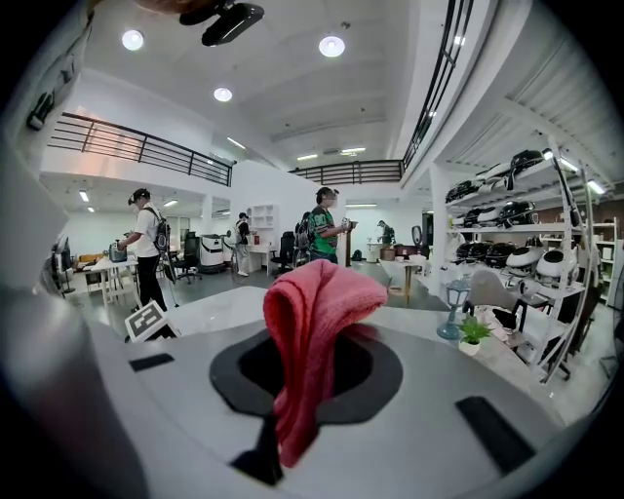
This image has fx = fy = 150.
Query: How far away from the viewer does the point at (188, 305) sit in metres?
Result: 0.51 m
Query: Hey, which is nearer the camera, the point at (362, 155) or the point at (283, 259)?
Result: the point at (283, 259)
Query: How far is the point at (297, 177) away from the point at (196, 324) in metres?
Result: 4.05 m
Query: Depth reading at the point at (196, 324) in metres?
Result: 0.40 m
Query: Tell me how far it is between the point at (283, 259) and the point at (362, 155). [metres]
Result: 7.01 m
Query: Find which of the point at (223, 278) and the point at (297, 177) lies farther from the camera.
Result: the point at (297, 177)
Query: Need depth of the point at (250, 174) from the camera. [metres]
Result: 4.20 m
